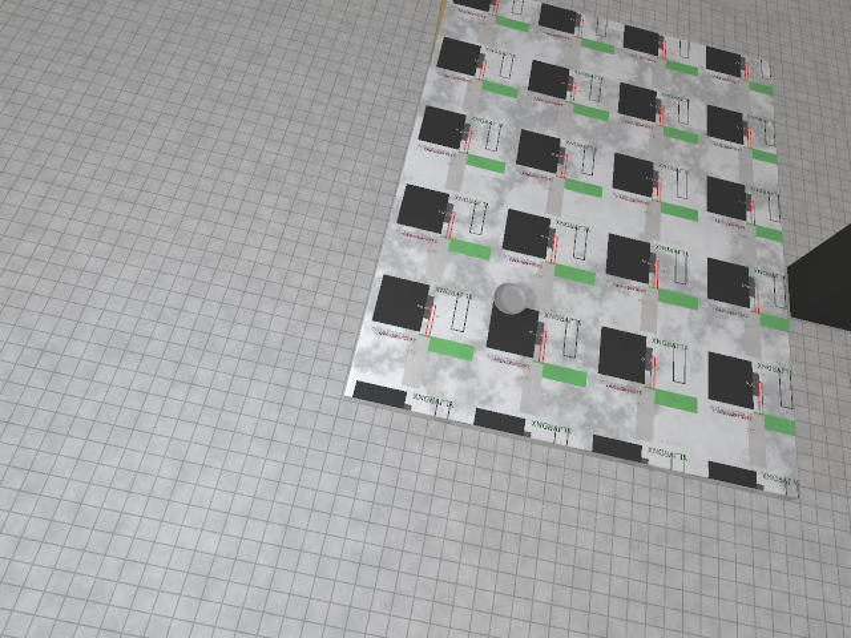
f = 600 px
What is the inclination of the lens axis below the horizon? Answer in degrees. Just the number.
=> 65
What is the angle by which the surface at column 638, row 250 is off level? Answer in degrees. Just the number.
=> 0
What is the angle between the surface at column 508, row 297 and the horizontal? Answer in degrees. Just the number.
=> 0
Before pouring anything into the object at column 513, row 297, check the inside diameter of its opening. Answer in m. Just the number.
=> 0.06
